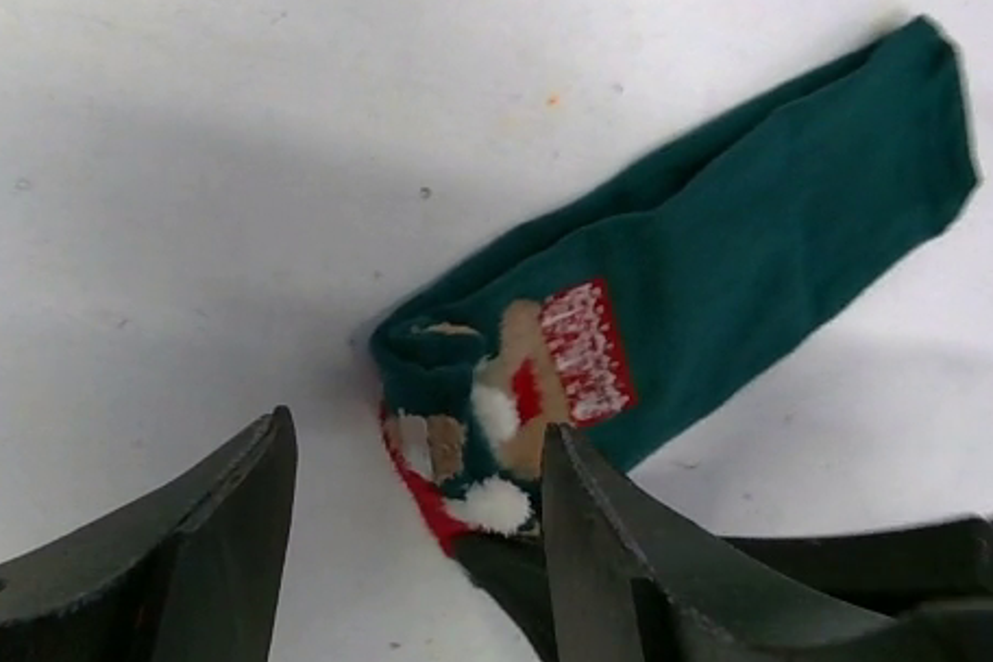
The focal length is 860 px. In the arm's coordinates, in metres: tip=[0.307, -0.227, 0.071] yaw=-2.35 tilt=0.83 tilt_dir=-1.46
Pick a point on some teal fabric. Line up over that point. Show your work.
Teal fabric: pixel (739, 238)
Spot straight below the gripper: (279, 354)
Gap right in the picture ≈ 0.143 m
Gap up in the picture ≈ 0.017 m
Picture right, in the arm's axes = (cos(yaw), sin(yaw)) = (cos(-2.35), sin(-2.35)) = (-0.703, -0.711)
Picture up, in the arm's axes = (-sin(yaw), cos(yaw)) = (0.711, -0.703)
Move = gap right × picture right + gap up × picture up = 0.143 × (-0.703, -0.711) + 0.017 × (0.711, -0.703) = (-0.088, -0.114) m
Goal = tip + move = (0.307, -0.227) + (-0.088, -0.114) = (0.219, -0.341) m
Distance to move = √((-0.088)² + (-0.114)²) = 0.144 m
Lined up before moving (within 0.02 m)? 0.144 ≥ 0.02, so no
